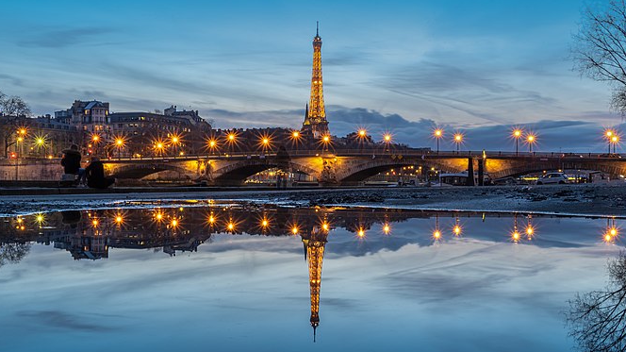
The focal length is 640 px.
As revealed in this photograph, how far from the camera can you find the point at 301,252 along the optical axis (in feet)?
29.5

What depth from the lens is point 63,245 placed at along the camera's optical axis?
9.56 meters

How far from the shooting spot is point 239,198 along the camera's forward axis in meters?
33.3

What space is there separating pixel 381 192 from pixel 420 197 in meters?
12.7

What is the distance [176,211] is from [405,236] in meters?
9.39

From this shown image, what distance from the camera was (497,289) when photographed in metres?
6.08

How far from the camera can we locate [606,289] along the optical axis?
604 cm

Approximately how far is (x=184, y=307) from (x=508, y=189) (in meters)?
37.2

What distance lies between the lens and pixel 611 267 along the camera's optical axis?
7.52 m

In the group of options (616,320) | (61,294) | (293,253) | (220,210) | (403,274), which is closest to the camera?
(616,320)

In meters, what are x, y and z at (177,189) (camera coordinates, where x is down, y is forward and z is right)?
(0.92, 44.70, -9.36)

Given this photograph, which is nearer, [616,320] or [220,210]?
[616,320]

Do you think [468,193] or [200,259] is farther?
[468,193]

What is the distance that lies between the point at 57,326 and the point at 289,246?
5.42 meters

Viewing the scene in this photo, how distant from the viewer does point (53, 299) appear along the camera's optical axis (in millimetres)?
5431

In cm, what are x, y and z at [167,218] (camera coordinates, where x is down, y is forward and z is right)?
(105, 1587, -358)

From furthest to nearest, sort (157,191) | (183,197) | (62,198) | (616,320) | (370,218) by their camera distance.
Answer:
(157,191) → (183,197) → (62,198) → (370,218) → (616,320)

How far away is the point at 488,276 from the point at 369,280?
1.40 m

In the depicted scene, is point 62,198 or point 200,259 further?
point 62,198

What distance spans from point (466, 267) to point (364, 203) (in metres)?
18.7

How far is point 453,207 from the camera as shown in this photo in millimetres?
22696

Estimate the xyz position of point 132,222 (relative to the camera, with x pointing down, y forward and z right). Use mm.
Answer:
(1028, 14328, -4006)

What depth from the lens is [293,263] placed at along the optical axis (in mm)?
7813
